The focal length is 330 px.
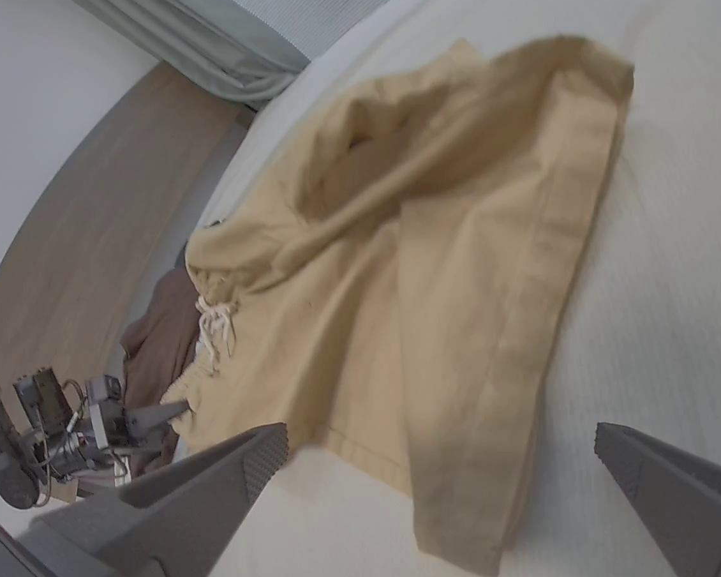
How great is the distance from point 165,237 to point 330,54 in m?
0.766

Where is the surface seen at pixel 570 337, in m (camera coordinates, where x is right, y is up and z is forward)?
(0.076, -0.020, 0.106)

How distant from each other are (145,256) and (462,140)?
1.090m

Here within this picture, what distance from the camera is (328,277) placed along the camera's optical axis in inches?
9.43

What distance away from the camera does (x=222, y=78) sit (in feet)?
3.603

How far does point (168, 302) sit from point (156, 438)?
0.876 ft

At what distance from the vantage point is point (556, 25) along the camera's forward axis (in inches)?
7.05

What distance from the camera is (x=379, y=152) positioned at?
0.171 metres

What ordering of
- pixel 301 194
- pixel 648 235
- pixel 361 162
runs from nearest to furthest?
pixel 648 235 < pixel 361 162 < pixel 301 194

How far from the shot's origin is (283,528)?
18.8 cm

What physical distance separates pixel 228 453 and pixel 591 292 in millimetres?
128

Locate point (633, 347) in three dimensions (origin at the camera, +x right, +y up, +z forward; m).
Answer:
(0.090, -0.022, 0.086)

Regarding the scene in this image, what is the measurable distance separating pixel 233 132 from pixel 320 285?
1.262 m

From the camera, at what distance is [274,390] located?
24.7 cm

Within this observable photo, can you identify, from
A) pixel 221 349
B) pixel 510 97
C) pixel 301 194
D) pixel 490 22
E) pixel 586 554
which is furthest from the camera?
pixel 221 349

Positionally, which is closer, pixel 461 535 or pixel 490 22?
pixel 461 535

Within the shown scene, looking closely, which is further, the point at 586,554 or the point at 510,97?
the point at 510,97

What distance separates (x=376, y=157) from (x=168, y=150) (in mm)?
1194

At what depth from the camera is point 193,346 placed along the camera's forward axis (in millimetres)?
460

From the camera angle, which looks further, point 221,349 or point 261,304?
point 221,349

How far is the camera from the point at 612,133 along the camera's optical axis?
104mm

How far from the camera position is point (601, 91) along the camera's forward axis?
0.351ft

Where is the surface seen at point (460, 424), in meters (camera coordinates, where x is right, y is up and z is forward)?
(0.033, -0.049, 0.109)
